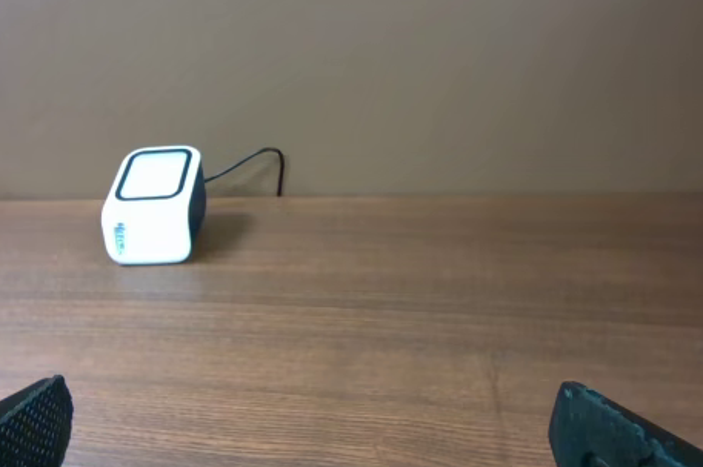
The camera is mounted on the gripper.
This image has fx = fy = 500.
Measured at the fingertips, my distance to the white barcode scanner is 16.6 inches.
